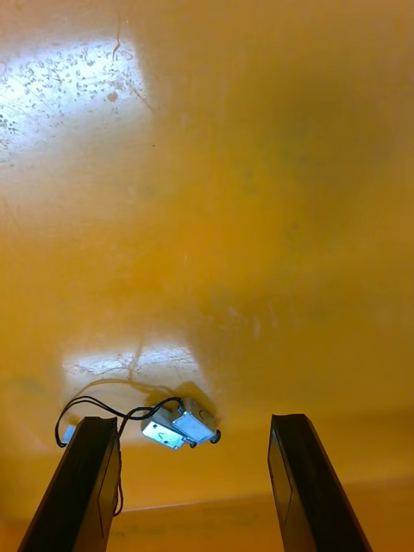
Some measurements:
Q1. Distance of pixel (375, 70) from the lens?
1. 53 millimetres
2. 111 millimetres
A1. 2

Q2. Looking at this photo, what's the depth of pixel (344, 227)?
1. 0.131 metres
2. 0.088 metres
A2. 1

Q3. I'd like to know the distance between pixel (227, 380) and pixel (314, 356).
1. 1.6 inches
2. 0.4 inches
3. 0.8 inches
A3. 1

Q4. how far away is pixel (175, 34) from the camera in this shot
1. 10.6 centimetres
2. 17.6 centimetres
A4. 1

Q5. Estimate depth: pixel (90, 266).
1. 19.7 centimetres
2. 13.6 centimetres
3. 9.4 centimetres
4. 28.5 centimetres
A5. 2

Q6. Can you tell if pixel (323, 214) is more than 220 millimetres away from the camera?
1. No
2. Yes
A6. 1

